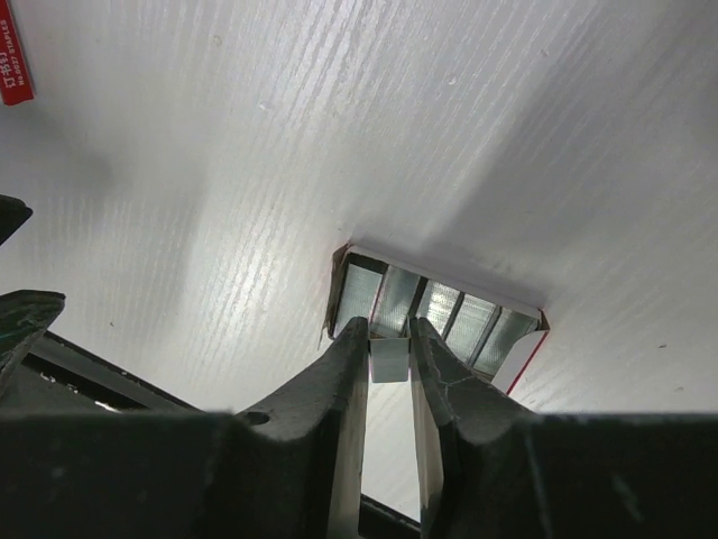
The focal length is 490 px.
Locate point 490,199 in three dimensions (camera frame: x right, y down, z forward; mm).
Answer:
(39, -20, 139)

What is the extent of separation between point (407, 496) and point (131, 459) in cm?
24.5

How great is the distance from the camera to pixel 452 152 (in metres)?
0.13

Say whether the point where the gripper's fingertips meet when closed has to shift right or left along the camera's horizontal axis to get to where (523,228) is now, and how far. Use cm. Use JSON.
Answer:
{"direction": "right", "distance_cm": 4.0}

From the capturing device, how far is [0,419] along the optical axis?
36mm

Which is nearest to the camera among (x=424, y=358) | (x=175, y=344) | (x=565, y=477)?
(x=565, y=477)

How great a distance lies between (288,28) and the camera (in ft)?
0.42

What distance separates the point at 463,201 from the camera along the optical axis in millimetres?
142

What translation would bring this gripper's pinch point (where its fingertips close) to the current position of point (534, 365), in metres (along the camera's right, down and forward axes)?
(0.054, 0.017, 0.021)

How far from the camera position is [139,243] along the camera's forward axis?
0.20m

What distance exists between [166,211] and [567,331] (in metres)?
0.15

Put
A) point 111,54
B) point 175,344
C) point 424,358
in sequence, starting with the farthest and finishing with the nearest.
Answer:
point 175,344 → point 111,54 → point 424,358

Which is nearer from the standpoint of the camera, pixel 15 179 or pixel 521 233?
pixel 521 233

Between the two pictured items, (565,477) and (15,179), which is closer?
(565,477)

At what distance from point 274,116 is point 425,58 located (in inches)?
1.90

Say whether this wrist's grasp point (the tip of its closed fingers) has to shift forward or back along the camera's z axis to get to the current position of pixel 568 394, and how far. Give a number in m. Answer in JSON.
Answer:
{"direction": "forward", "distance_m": 0.025}

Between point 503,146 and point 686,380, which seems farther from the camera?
point 686,380

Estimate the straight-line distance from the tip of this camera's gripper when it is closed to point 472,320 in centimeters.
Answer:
3.2

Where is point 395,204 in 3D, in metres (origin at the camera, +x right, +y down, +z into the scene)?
(0.012, -0.020, 0.150)

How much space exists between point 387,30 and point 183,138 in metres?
0.08

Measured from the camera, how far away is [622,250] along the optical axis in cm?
13.5

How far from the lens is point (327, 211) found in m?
0.16

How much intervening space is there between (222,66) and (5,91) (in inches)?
2.87

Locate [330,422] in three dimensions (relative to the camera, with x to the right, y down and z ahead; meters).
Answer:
(-0.004, 0.022, 0.070)

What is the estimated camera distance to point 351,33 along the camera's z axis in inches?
4.89

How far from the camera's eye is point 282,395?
88 millimetres
